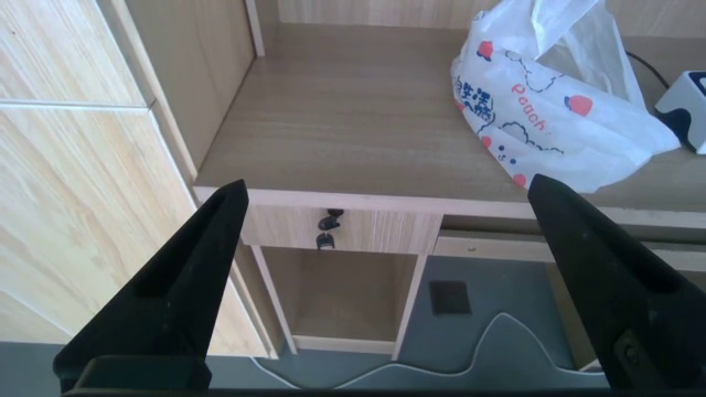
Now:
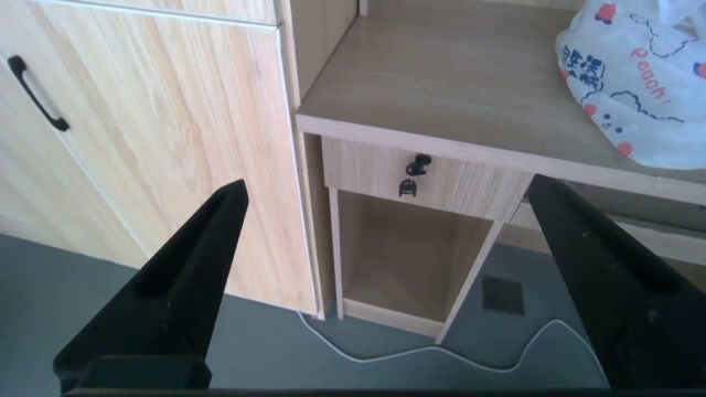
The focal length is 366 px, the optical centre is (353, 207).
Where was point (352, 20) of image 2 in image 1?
[250, 63]
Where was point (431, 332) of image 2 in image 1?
[386, 350]
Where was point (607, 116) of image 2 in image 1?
[501, 148]
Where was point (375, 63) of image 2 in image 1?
[276, 112]
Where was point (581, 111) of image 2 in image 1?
[480, 143]
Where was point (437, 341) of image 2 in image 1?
[393, 357]
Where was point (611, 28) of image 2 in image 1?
[492, 64]
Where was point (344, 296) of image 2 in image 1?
[293, 333]
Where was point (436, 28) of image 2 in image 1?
[336, 63]
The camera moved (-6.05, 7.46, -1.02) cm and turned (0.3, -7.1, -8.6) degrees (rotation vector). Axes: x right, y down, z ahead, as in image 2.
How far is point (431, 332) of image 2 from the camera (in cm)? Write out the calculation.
Match in image 1: (386, 350)
Lens distortion: small
Corrected for the turn = (386, 350) rotated by (-0.3, 7.1, 8.6) degrees = (410, 361)
Disparity in y = 361 − 332 = 29 px
Pixels from centre = 361 − 207 = 154 px
Depth = (focal length × move down − pixels from centre × move ahead) / disparity = (366 × 7.46 − 154 × (-1.02)) / 29 = (2730.36 − (-157.08)) / 29 = 2887.44 / 29 = 99.6 cm
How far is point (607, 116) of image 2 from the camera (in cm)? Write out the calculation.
Match in image 1: (501, 148)
Lens distortion: small
Corrected for the turn = (501, 148) rotated by (-0.3, 7.1, 8.6) degrees = (564, 174)
Disparity in y = 174 − 116 = 58 px
Pixels from centre = 174 − 207 = -33 px
Depth = (focal length × move down − pixels from centre × move ahead) / disparity = (366 × 7.46 − (-33) × (-1.02)) / 58 = (2730.36 − 33.66) / 58 = 2696.7 / 58 = 46.5 cm
